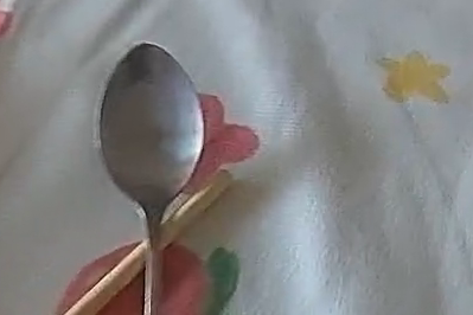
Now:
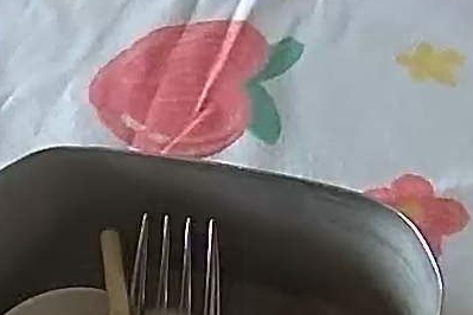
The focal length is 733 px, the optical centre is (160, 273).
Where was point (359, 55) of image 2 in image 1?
out of view
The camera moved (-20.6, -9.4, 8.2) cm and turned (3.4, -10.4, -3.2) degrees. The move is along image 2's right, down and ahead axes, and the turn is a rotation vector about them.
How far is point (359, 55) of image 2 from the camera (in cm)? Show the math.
Same point in image 1: out of view, so can't triangulate
Estimated depth ≈ 27.2 cm
